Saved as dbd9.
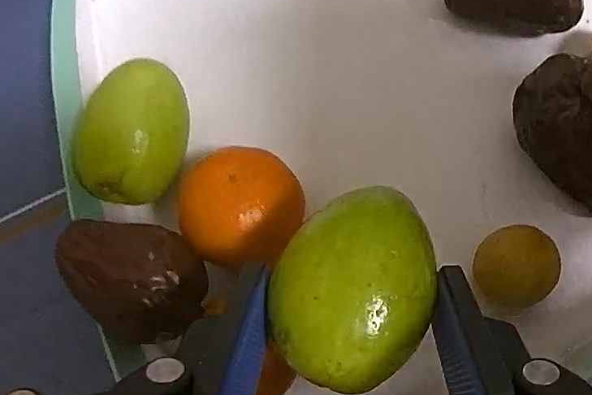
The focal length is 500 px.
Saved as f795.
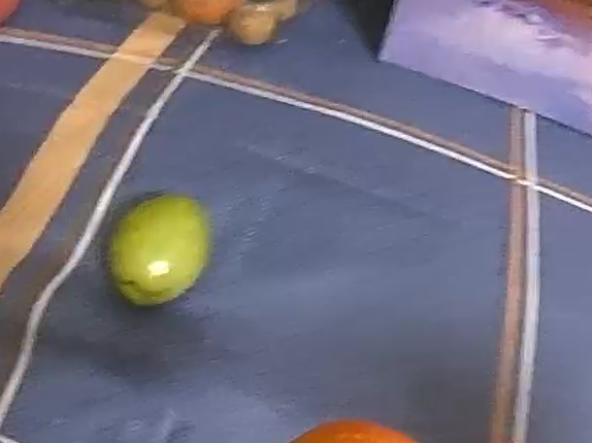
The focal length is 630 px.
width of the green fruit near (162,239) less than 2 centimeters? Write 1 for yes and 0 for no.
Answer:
0
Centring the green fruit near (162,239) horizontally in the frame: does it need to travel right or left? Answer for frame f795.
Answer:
right
